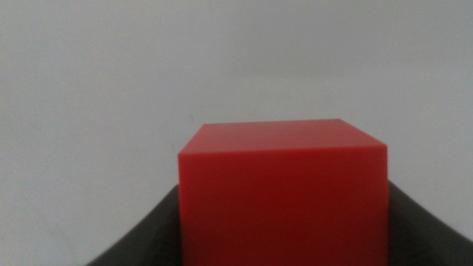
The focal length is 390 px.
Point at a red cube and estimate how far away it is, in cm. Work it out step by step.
Pixel: (285, 181)
Edges: (180, 192), (387, 192)
Span in the image = 387 - 180 = 207 px
Actual span ≈ 5.4 cm
Depth = focal length * actual span / span in the image = 390 * 5.4 / 207 = 10.2 cm
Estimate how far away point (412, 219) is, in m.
0.090
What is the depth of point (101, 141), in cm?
22.1
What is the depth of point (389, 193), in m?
0.104
